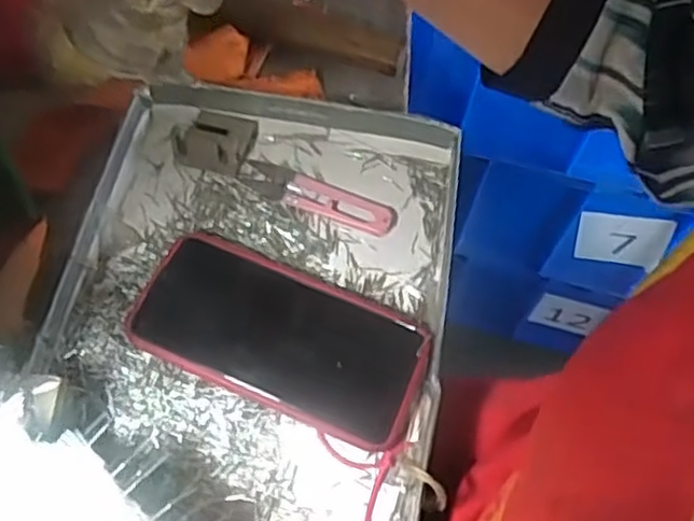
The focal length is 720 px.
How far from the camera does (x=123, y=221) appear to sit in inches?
17.70

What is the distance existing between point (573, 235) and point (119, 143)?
1.915 ft

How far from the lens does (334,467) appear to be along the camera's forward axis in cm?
38.7

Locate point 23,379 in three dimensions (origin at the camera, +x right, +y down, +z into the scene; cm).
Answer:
(-14.8, 5.4, 33.0)

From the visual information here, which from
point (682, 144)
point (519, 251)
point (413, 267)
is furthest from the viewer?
point (519, 251)

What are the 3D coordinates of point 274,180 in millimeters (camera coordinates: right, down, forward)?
(-47, -52, 464)

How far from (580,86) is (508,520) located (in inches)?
7.33

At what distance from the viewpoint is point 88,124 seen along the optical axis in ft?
1.54

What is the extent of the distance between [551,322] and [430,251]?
0.69m

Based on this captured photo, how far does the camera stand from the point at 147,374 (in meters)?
0.40

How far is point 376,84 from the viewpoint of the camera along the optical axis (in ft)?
1.67

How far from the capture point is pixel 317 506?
37.7cm

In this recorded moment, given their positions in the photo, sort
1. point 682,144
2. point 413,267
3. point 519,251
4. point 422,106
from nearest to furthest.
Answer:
point 682,144 → point 413,267 → point 422,106 → point 519,251

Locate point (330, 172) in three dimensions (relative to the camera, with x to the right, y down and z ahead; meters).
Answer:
(-0.011, -0.058, 0.473)

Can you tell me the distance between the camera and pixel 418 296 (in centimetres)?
43.5

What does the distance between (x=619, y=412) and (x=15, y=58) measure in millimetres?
314

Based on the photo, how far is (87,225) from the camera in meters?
0.41

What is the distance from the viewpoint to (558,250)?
0.89m

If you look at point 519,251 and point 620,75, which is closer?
point 620,75

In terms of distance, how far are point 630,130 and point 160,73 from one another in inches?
8.75

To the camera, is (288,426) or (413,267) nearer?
(288,426)

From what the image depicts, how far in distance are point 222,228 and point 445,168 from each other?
15.1cm

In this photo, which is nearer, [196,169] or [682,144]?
[682,144]
